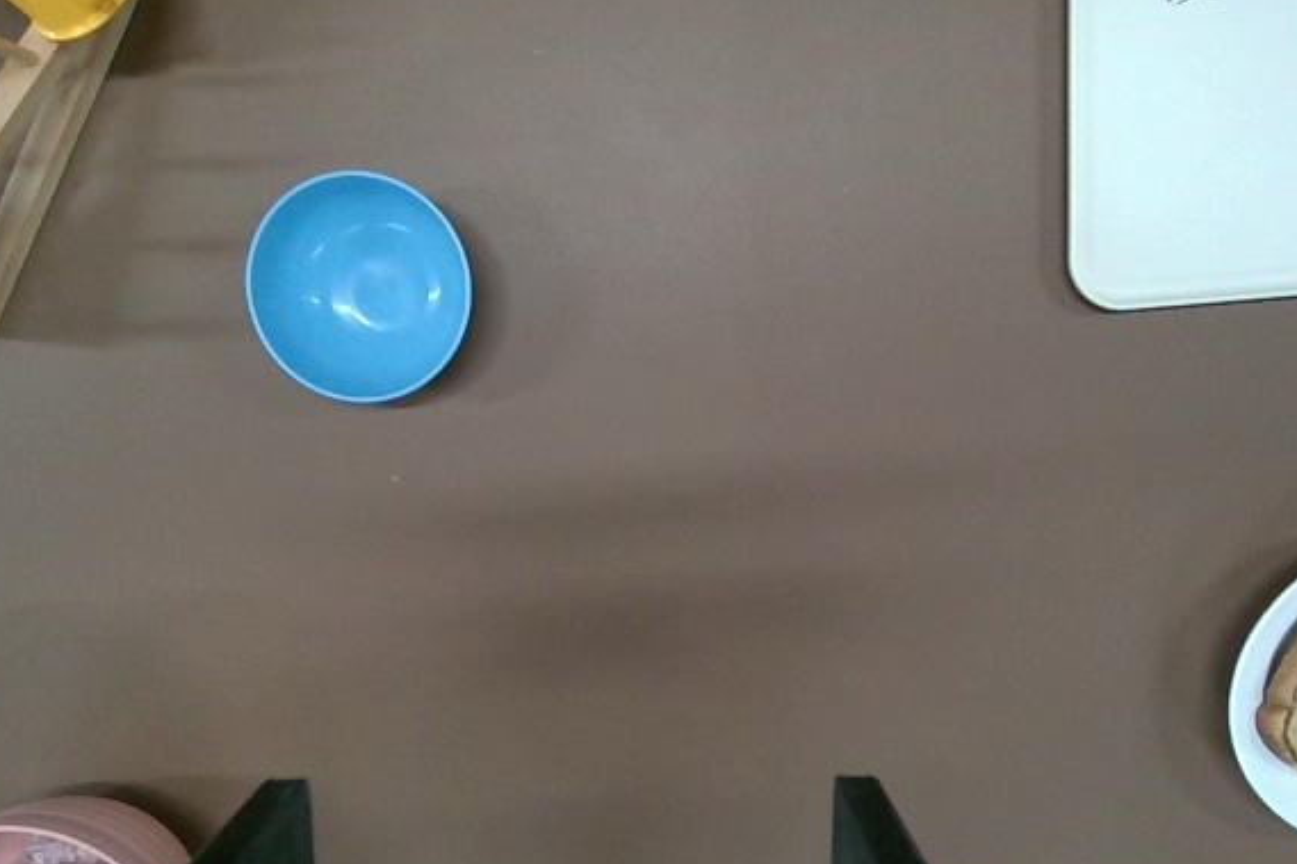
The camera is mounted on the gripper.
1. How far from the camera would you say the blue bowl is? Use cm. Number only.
55.7
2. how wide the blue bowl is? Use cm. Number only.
13.2
